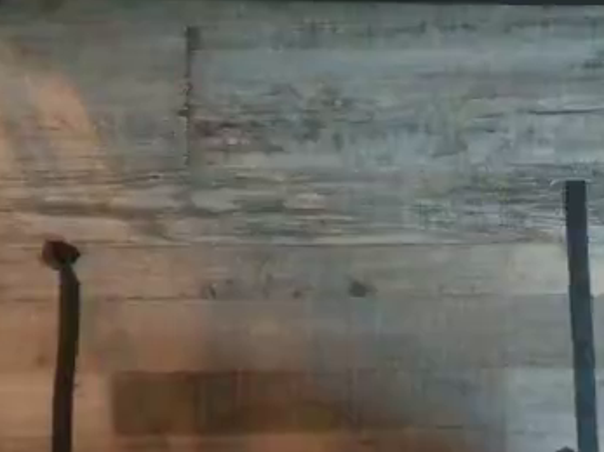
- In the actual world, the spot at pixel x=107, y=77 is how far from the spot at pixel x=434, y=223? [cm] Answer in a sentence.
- Taking depth into account, the spot at pixel x=107, y=77 and the spot at pixel x=434, y=223 are 32.5 centimeters apart.
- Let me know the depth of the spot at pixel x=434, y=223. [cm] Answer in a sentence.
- In camera coordinates, the spot at pixel x=434, y=223 has a depth of 94.3 centimeters.
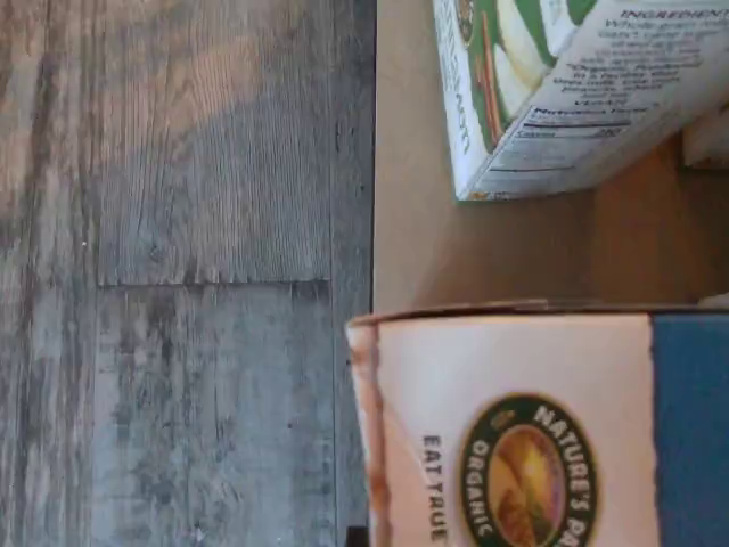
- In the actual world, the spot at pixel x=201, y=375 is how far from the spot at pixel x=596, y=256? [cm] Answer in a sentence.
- Taking depth into account, the spot at pixel x=201, y=375 and the spot at pixel x=596, y=256 are 21.9 centimeters apart.
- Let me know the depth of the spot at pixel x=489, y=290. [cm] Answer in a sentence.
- In camera coordinates, the spot at pixel x=489, y=290 has a depth of 30.9 centimeters.
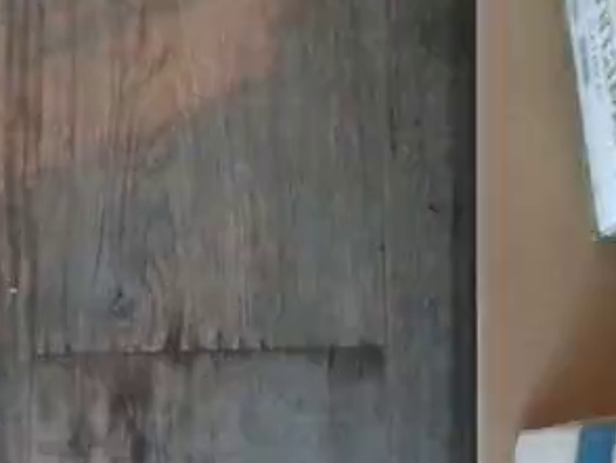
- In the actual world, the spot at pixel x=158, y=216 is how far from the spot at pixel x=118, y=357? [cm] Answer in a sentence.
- Taking depth into account, the spot at pixel x=158, y=216 and the spot at pixel x=118, y=357 are 5.5 centimeters apart.
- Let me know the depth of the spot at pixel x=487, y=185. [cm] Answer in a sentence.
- In camera coordinates, the spot at pixel x=487, y=185 has a depth of 40.8 centimeters.
